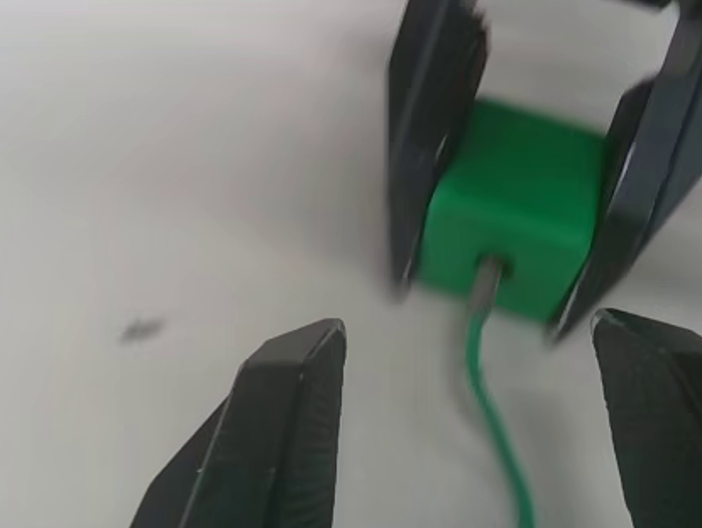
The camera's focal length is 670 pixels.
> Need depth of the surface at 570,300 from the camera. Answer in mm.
Around 121 millimeters.
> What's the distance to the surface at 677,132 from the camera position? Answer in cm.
Around 10.9 centimeters.
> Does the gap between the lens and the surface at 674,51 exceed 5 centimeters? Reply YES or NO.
YES.
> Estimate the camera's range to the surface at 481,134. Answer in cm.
Around 12.4 centimeters.
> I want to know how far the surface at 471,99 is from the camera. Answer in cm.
Around 12.7 centimeters.
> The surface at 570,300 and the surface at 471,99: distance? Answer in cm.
Around 4.3 centimeters.
